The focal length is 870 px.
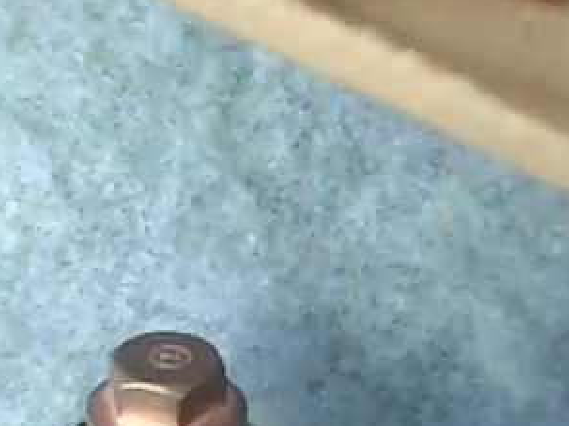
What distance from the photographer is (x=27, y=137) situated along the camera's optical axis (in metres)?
0.135

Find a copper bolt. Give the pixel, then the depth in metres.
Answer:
(166, 396), 0.103 metres

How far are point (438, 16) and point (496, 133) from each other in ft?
0.161

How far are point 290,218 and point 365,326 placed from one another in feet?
0.073

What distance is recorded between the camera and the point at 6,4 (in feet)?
0.423

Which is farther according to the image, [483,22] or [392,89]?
[483,22]

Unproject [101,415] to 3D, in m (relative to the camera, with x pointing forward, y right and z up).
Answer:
(0.109, -0.024, -0.026)

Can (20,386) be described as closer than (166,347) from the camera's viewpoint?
No

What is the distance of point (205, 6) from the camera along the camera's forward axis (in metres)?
0.079

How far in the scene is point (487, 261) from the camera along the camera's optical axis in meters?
0.140

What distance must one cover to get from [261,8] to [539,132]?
27mm

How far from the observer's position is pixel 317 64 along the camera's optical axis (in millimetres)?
81

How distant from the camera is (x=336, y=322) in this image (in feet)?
0.471

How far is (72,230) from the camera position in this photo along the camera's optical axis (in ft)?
0.456

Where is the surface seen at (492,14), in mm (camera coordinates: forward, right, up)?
(128, 28, 27)

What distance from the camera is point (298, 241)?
0.140 meters

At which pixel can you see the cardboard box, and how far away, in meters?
(330, 51), 0.081 meters

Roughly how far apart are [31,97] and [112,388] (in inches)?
1.98

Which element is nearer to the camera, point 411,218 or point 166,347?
point 166,347
